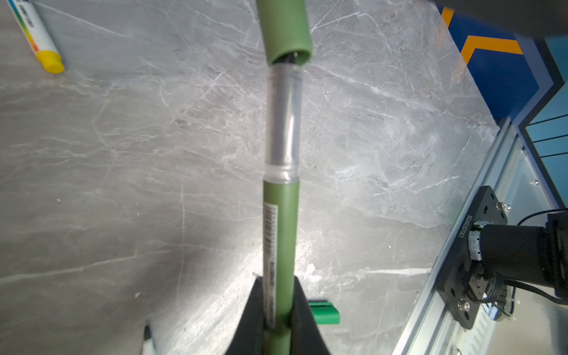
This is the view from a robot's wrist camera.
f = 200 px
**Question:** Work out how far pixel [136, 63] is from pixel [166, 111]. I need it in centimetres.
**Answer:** 3.8

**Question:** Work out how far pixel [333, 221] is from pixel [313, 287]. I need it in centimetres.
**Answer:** 5.8

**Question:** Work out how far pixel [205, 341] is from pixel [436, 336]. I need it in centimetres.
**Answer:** 25.4

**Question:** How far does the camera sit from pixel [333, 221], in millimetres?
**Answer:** 192

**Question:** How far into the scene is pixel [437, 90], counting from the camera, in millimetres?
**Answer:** 309

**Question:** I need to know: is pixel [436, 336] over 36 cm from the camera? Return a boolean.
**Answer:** False

